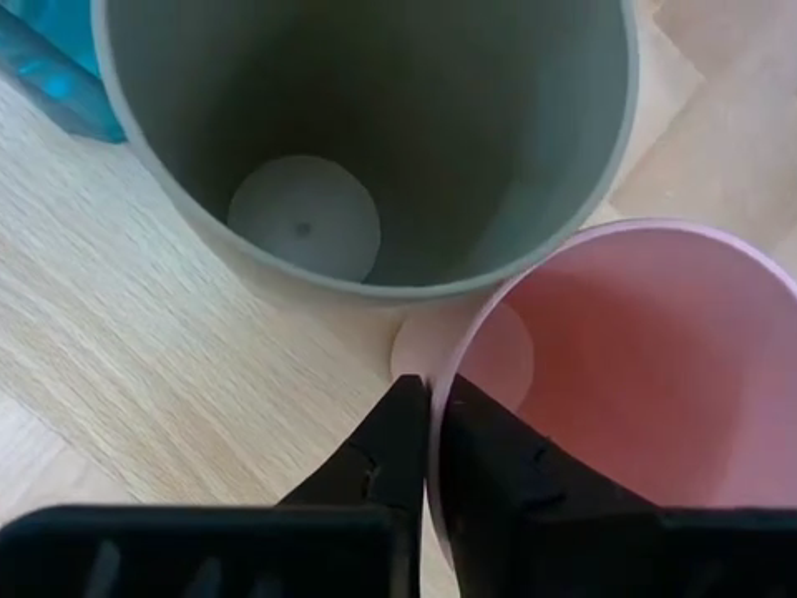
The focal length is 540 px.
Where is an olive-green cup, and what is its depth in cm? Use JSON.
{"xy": [377, 151], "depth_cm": 17.1}
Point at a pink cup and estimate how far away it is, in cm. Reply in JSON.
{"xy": [660, 382], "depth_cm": 13.3}
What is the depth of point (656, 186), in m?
0.28
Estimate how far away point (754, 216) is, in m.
0.29
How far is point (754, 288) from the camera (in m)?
0.10
